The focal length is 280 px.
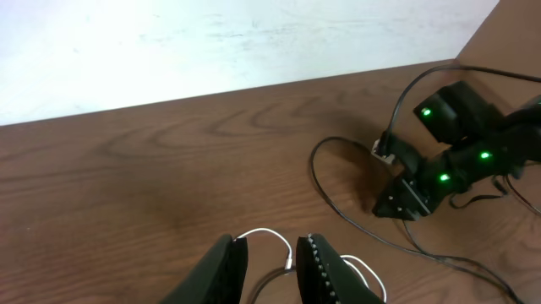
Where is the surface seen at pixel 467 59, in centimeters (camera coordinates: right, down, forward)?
(65.2, -31.1, 91.2)

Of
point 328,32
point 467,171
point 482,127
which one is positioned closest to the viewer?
point 482,127

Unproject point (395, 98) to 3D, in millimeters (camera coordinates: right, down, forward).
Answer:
(331, -146, 740)

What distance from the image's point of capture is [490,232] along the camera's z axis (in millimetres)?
531

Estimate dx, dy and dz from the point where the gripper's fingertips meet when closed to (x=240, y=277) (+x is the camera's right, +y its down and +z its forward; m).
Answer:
(-0.011, 0.012, 0.005)

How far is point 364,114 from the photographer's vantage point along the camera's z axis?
0.676m

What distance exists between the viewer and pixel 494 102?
82.3 centimetres

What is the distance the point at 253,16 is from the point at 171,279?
0.468 m

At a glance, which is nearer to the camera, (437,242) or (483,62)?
(437,242)

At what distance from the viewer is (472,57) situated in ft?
2.932

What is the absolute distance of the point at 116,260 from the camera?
1.264ft

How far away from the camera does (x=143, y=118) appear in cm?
54.7

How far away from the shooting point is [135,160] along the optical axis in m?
0.487

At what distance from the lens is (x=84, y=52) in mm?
446

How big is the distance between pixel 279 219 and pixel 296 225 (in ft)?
0.099

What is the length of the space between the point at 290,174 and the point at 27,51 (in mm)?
465

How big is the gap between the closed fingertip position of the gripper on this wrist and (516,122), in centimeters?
32.8

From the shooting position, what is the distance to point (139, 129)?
53.0 cm

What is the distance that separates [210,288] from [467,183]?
1.315ft

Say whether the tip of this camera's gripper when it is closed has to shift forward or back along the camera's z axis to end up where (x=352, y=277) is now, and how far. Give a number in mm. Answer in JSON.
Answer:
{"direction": "back", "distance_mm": 30}

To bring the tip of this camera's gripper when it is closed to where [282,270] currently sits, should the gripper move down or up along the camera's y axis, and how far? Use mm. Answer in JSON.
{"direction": "down", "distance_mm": 147}

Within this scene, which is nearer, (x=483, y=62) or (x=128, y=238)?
(x=128, y=238)

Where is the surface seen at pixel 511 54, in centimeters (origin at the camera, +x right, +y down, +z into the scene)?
(70.2, -28.8, 79.9)

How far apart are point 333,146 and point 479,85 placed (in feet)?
2.057

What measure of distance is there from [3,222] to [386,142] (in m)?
0.574

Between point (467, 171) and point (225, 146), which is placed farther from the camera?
point (225, 146)

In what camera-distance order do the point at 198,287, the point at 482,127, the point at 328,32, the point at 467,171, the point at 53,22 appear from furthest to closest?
the point at 328,32 > the point at 53,22 > the point at 467,171 > the point at 482,127 > the point at 198,287
